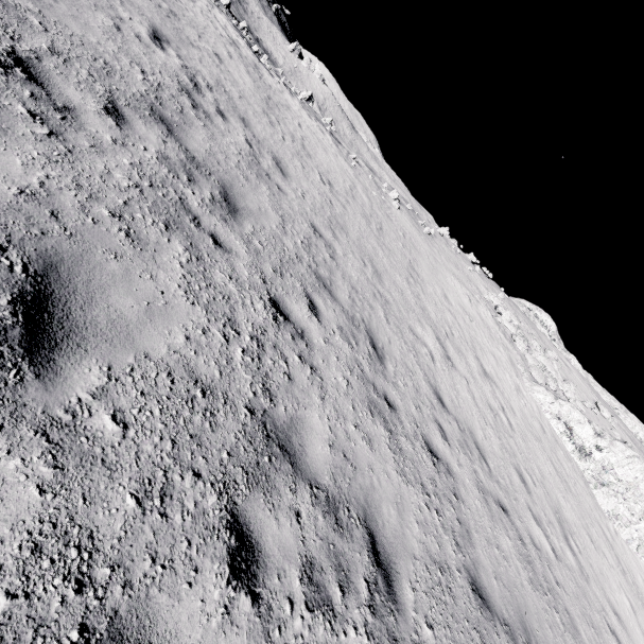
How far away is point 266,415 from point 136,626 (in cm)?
203

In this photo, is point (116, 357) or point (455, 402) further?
point (455, 402)

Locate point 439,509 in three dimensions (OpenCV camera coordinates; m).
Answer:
(1.95, 3.09, 5.58)

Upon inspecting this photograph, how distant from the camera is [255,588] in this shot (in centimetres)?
267

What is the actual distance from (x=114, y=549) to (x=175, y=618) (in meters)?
0.59

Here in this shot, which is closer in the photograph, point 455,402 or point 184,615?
point 184,615

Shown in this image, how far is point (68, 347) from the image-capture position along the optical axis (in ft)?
8.55

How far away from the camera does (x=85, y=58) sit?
514cm

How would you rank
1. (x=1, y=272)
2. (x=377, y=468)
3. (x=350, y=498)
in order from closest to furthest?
1. (x=1, y=272)
2. (x=350, y=498)
3. (x=377, y=468)

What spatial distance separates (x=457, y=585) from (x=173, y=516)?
14.5ft

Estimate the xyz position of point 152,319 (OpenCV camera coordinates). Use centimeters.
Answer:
(-166, -2, 336)

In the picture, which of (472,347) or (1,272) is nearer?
(1,272)

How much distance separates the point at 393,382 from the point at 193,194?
16.7 feet

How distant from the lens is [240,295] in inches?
187

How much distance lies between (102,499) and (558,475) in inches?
588

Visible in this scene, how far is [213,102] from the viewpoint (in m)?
8.49

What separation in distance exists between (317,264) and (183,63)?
6205 millimetres

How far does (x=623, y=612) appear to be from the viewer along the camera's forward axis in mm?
9647

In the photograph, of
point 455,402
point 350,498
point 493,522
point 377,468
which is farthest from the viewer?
point 455,402

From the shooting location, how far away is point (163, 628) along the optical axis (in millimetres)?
2107

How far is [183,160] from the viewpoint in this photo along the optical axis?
569cm

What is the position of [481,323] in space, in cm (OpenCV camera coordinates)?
(800, 4, 1687)

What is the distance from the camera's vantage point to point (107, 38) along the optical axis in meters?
6.13
